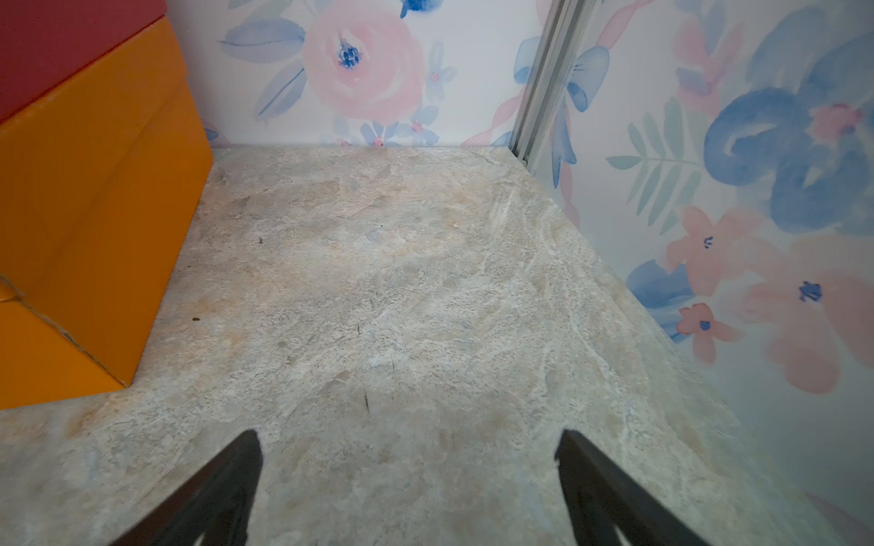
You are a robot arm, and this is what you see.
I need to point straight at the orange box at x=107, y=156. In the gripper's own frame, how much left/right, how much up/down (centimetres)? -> 17.3 cm to the left / 6.6 cm up
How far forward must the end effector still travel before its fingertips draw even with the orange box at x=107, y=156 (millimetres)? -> 115 mm
